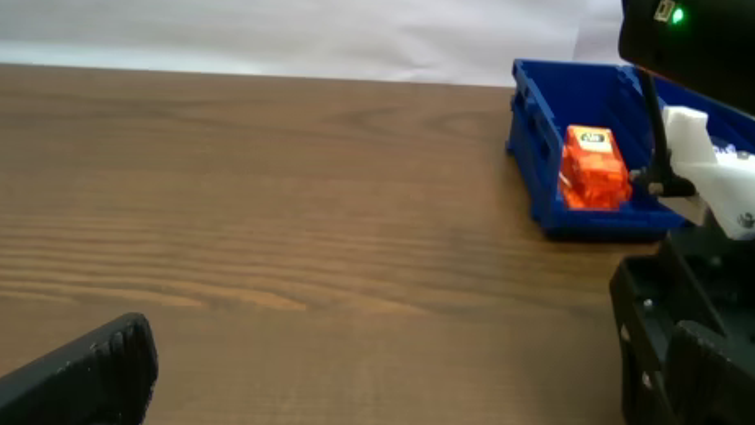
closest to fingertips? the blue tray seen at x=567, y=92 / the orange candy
the orange candy
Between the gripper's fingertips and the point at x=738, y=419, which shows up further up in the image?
the gripper's fingertips
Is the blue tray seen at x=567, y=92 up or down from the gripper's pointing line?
down
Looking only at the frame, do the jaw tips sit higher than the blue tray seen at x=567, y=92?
no
